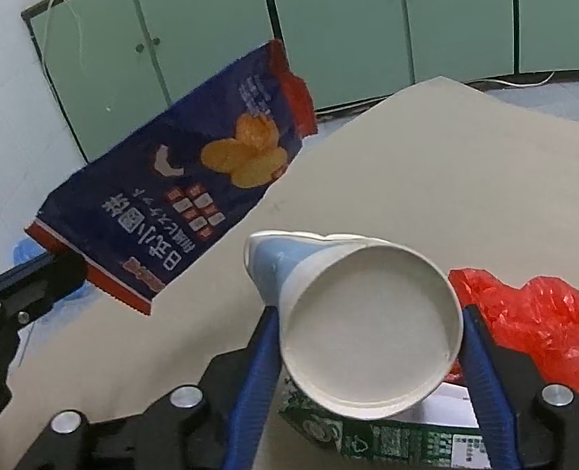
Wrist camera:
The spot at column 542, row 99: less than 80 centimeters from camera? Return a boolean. false
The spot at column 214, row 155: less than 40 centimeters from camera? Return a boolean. true
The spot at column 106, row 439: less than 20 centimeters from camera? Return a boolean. true
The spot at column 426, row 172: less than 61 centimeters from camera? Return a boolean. true
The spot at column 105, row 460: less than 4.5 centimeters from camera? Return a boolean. false
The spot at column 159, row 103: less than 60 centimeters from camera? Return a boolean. false
